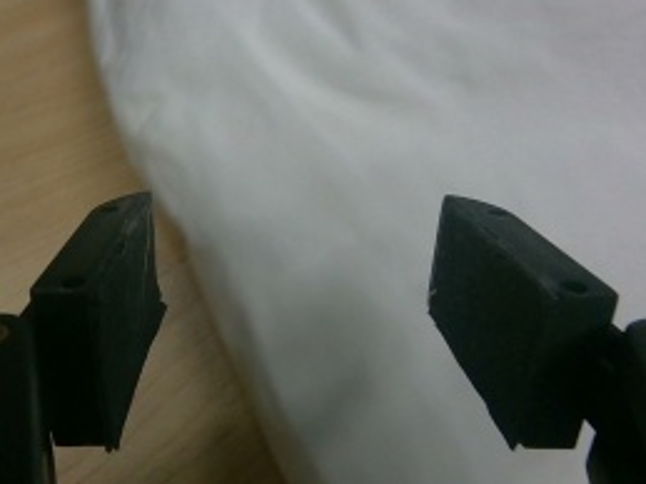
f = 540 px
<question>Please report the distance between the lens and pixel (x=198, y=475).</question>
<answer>Roughly 13.9 cm from the viewpoint.</answer>
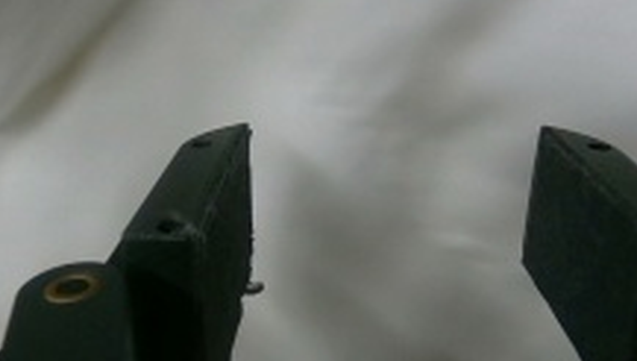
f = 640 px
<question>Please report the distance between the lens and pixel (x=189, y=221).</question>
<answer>Roughly 7.7 cm from the viewpoint.</answer>
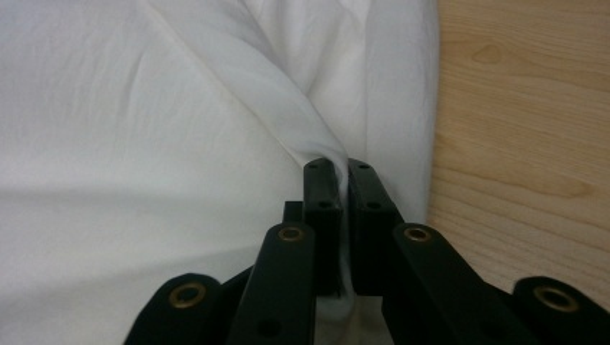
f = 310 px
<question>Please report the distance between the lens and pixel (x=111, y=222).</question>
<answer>Roughly 12.0 cm from the viewpoint.</answer>
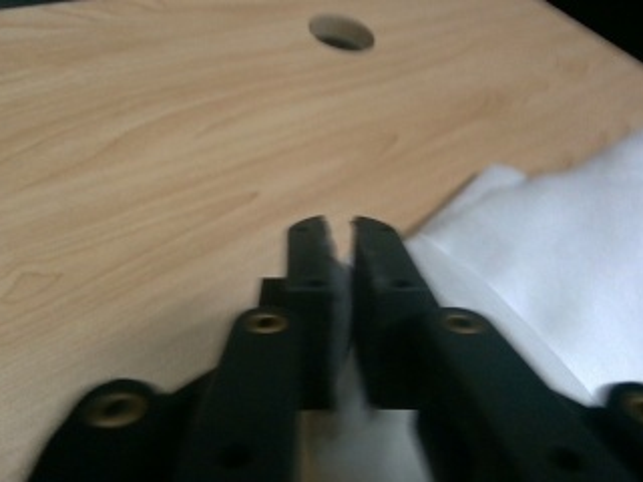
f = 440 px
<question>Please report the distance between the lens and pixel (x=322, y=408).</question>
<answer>Roughly 8.0 cm from the viewpoint.</answer>
